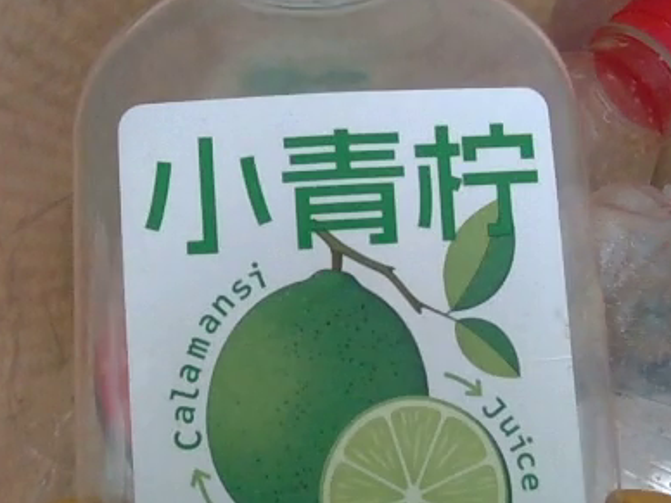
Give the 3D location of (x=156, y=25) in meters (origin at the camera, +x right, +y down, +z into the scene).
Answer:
(-0.023, -0.029, 0.088)

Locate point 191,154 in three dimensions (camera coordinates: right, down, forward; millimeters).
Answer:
(-17, -12, 82)

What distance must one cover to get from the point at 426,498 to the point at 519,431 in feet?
0.04

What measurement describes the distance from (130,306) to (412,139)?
3.9cm

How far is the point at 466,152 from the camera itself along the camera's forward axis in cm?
8.3

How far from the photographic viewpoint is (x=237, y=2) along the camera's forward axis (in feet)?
0.29

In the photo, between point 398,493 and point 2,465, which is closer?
point 398,493

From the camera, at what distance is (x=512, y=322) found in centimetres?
8.0

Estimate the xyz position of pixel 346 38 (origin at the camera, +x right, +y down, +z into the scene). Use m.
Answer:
(0.001, -0.027, 0.087)

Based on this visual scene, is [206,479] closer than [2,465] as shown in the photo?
Yes

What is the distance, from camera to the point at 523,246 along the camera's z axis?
0.08 metres

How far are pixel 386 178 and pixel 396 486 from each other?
0.118 feet

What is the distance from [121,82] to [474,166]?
0.148 feet

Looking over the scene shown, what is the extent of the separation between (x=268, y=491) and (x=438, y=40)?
0.194 ft

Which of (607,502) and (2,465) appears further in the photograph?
(2,465)

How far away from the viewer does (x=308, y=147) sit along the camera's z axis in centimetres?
8.2

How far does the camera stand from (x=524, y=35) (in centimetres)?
8.9

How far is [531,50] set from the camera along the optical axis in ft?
0.29

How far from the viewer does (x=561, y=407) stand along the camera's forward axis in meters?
0.08

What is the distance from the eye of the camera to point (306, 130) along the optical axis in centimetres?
8.3
